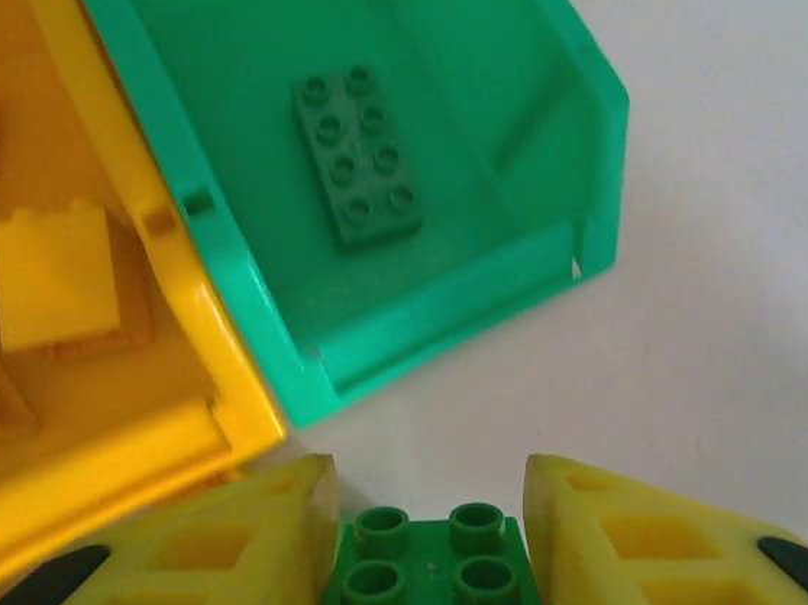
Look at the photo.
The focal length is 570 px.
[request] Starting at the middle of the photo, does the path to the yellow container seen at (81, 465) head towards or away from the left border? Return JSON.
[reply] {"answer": "towards"}
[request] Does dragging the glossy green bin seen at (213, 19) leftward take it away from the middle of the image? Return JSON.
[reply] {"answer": "yes"}
